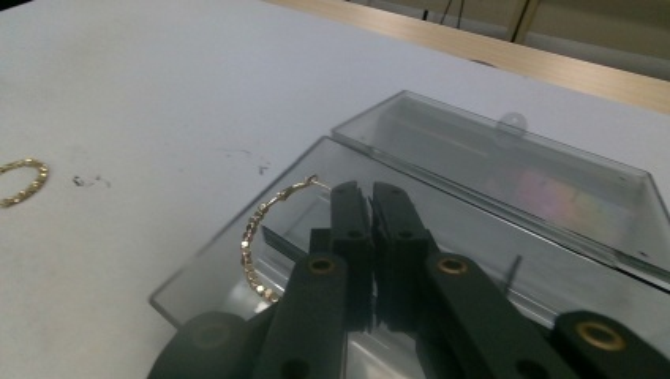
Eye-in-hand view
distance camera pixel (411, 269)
It's about 7.6 centimetres away.

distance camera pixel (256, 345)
It's about 5.9 centimetres away.

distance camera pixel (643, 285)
It's about 14.0 centimetres away.

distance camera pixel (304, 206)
It's about 22.1 centimetres away.

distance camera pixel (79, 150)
It's about 26.3 centimetres away.

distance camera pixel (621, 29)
It's about 108.4 centimetres away.

